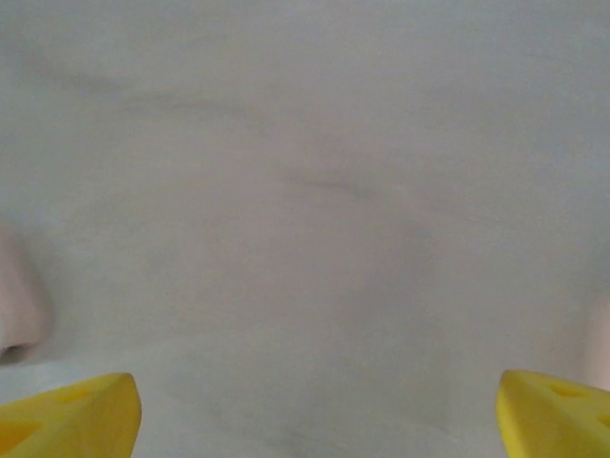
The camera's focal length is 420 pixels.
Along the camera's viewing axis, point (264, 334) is 0.177 m out.
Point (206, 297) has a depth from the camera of 0.182 m.
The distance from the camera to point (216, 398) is 0.173 m.
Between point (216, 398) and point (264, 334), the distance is 0.033 m.
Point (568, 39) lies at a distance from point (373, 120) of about 0.096 m.
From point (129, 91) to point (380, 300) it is 0.158 m.
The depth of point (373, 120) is 0.191 m.
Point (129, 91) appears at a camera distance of 0.207 m.
